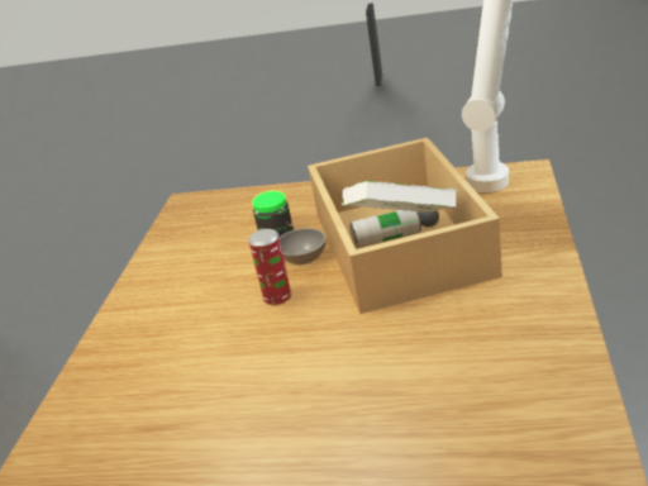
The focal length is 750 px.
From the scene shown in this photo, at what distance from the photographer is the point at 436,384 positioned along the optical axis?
3.623ft

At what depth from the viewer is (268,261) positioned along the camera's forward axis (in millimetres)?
1294

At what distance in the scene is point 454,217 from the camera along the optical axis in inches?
57.59

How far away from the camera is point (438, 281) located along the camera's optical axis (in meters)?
1.28

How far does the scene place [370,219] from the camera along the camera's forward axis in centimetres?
144.3

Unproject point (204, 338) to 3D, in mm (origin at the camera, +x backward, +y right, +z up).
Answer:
(-1298, -207, -165)

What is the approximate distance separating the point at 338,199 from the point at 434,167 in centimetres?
21.4

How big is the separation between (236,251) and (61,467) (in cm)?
57.9

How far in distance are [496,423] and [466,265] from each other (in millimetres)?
333

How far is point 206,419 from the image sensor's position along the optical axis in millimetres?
1123

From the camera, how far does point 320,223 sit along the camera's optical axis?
157.7cm

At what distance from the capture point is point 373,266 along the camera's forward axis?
1.24 m

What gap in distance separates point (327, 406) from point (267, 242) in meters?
0.32

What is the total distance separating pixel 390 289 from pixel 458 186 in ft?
0.84

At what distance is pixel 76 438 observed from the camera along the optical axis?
1136 millimetres

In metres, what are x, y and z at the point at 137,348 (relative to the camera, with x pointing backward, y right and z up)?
(-1.305, -0.324, -0.183)

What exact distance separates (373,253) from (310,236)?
0.28m

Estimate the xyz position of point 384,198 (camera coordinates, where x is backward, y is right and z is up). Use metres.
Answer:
(-1.298, 0.105, 0.078)
